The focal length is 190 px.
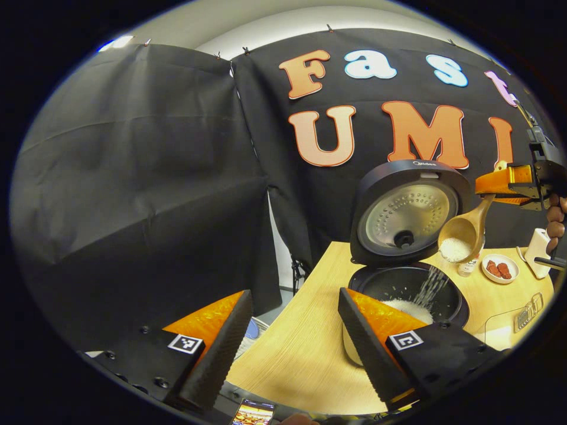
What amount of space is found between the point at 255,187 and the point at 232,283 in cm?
56.5

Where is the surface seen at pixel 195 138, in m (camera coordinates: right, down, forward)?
(-0.356, -0.340, 0.652)

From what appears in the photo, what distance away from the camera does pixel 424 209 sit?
0.27 meters

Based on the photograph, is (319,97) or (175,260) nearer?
(175,260)

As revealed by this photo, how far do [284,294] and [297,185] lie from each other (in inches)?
38.01

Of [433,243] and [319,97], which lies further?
[319,97]

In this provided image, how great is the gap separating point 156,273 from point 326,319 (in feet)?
1.78

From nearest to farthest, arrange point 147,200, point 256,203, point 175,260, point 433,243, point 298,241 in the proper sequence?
point 433,243
point 147,200
point 175,260
point 256,203
point 298,241

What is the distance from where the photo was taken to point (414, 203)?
26.3 centimetres

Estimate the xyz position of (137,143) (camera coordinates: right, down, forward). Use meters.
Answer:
(-0.468, -0.250, 0.429)

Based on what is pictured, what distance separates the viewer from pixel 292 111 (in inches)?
32.74

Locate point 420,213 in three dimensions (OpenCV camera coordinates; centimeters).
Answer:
(24.4, 0.1, 27.4)

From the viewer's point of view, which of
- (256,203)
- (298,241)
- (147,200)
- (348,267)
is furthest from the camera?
(298,241)

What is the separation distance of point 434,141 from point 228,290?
46.26 inches

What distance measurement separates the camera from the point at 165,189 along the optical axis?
53.2 cm

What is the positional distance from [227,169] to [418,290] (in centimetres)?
85.5

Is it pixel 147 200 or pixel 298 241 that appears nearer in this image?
pixel 147 200

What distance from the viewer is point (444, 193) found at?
0.737ft

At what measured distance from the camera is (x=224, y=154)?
79.2cm

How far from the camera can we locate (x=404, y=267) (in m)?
0.34

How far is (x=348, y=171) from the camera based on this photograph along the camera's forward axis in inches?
30.94

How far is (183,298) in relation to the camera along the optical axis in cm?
57.9

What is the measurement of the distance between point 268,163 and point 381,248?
2.686 ft
